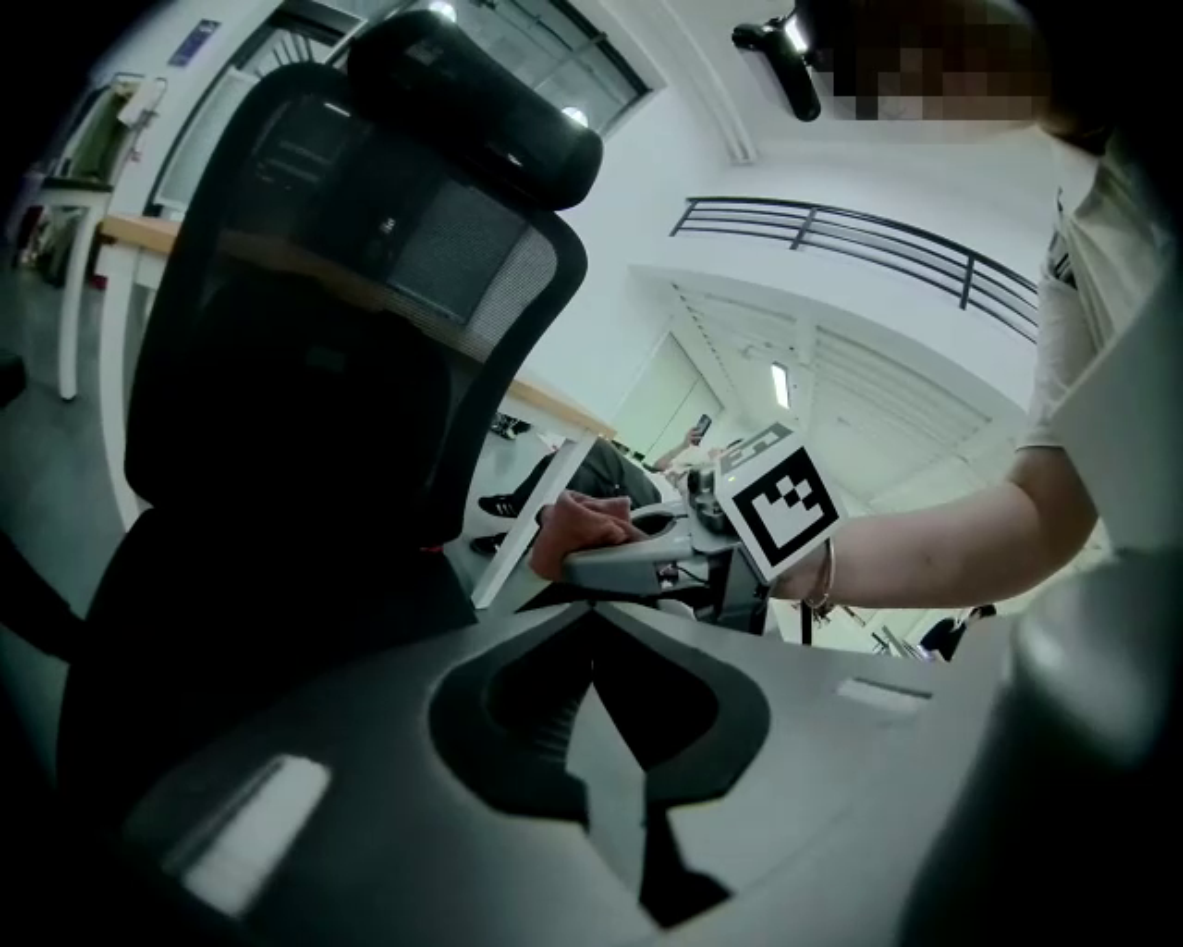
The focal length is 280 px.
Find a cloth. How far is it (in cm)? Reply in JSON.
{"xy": [583, 528], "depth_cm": 20.2}
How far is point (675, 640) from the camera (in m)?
0.07
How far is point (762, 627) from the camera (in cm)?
17.3
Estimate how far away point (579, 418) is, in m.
0.60
